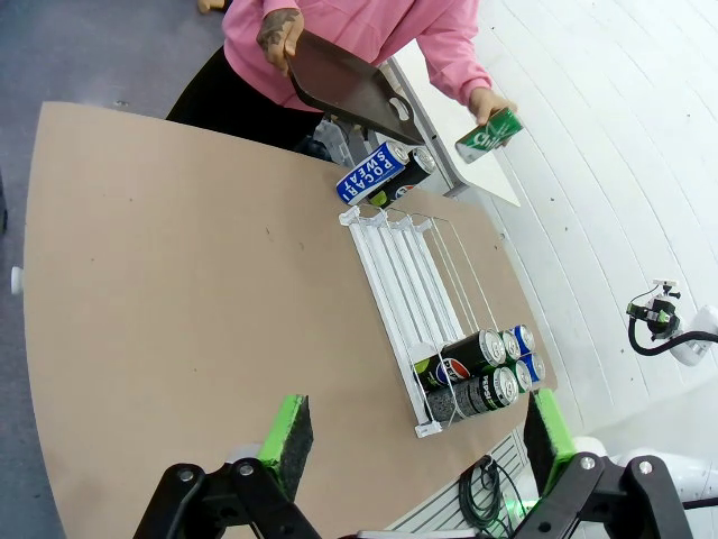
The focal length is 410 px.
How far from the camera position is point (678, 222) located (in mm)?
1438

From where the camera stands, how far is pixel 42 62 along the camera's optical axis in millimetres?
1219

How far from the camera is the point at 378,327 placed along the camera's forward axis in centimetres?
61.8

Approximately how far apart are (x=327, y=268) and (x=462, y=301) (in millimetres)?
368

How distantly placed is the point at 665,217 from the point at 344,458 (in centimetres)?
182.3

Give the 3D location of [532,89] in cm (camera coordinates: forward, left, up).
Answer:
(195.4, -96.4, 102.3)

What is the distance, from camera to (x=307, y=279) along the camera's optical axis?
0.560 meters

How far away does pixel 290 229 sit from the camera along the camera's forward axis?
1.896 ft

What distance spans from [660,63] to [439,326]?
75.27 inches

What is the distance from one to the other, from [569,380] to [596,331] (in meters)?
0.281

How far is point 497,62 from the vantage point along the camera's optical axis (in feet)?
6.870

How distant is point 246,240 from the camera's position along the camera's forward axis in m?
0.515

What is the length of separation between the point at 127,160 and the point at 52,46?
1698mm

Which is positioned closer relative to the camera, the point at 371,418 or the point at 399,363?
the point at 371,418

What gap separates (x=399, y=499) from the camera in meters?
0.493

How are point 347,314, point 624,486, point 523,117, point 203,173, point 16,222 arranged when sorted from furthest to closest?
point 523,117 → point 16,222 → point 347,314 → point 203,173 → point 624,486

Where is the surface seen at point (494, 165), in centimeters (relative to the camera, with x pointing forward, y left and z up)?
(160.9, -57.2, 45.5)

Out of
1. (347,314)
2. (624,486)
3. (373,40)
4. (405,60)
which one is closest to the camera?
(624,486)

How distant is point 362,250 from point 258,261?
0.204 metres

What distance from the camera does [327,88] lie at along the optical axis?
2.226 feet

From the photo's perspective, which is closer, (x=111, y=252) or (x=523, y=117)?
(x=111, y=252)

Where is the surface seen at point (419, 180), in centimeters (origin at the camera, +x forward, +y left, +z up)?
(72.2, -11.0, 17.0)
